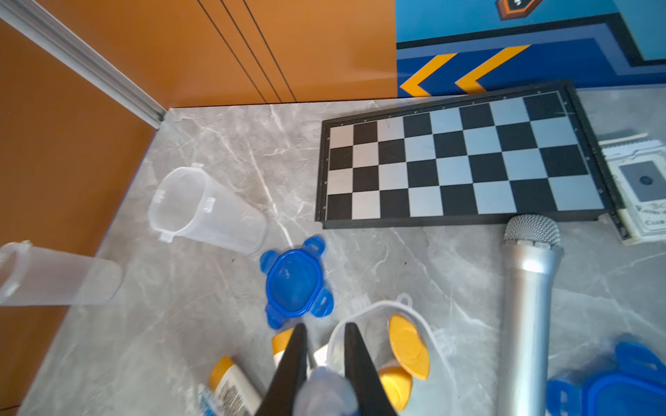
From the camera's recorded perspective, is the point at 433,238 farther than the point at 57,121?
No

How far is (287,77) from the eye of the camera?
43.2cm

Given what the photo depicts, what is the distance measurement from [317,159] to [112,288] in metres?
0.43

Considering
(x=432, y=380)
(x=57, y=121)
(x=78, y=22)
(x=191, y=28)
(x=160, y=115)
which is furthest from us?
(x=160, y=115)

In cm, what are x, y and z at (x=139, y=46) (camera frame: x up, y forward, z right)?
(27.7, 44.2, -35.3)

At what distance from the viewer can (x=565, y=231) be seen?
0.26m

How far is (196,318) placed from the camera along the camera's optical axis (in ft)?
1.18

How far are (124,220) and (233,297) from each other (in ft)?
1.09

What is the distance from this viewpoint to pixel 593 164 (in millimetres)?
243

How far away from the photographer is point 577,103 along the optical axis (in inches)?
10.54

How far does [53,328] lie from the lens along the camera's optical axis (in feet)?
1.50

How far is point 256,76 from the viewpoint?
446mm

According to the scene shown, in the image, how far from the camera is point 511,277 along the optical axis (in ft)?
0.79

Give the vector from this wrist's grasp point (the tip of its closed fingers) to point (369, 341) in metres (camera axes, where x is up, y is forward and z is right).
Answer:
(-0.105, 0.186, 0.052)

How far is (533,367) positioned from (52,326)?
77.0 cm

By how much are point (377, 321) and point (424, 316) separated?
0.06 m

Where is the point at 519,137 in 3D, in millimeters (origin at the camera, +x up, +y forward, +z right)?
(72, 275, 229)

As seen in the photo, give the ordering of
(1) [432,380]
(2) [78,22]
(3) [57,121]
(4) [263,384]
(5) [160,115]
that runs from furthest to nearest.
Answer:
(5) [160,115] → (3) [57,121] → (2) [78,22] → (4) [263,384] → (1) [432,380]

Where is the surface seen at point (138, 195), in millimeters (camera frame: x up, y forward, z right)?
(14, 507, -406)

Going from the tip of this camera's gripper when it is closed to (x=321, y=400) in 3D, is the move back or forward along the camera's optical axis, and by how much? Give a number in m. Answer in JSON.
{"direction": "back", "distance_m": 0.036}

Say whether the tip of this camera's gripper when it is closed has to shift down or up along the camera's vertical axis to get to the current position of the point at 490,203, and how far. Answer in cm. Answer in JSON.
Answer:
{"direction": "up", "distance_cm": 5.0}

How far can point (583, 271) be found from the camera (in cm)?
24.5

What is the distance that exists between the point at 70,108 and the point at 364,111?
1.955 ft

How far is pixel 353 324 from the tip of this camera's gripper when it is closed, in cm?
1.6

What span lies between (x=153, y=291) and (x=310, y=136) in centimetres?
37.2

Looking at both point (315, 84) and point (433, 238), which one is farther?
point (315, 84)

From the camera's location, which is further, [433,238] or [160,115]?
[160,115]
